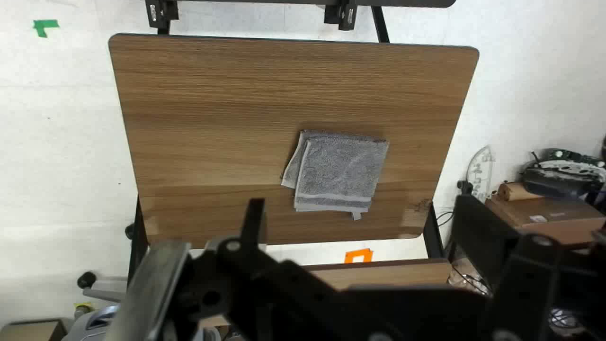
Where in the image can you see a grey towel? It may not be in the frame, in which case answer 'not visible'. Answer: <341, 167>
